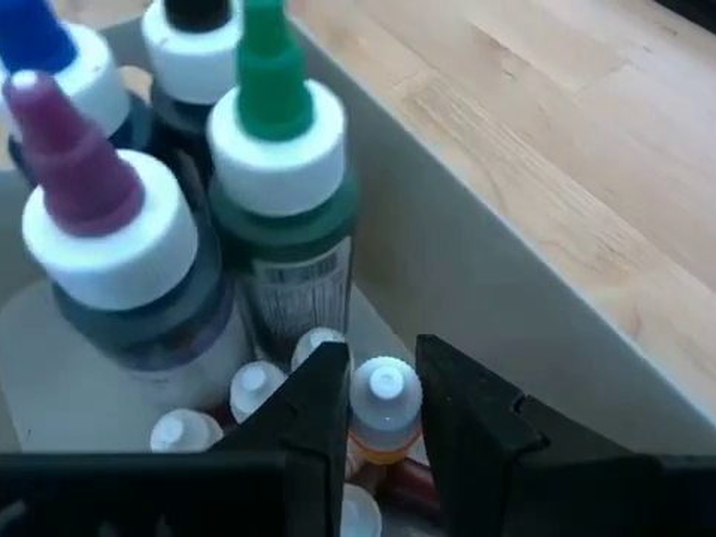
Pixel [691, 64] is it farther from camera than pixel [328, 355]?
Yes

Which one is more distant from the lens: pixel [634, 203] or pixel [570, 60]? Reply in plain English.
Looks like pixel [570, 60].

How far do you reckon pixel [427, 60] is from pixel [595, 187]? No need to be exact. Reply in plain English.
Somewhere around 8 cm.

pixel [595, 187] or pixel [645, 36] nearer to camera
Reply in plain English.
Pixel [595, 187] is closer.

Say whether pixel [427, 60] is located less than 38 cm from the camera that shot this.
Yes

Distance of pixel [328, 355] relative to pixel [691, 64]? No need to be exact. Reply in plain English.
23 cm or so.

Find the distance between pixel [645, 36] and pixel [570, 60]. No need to be exact. Reply in plain English.
Close to 4 cm.

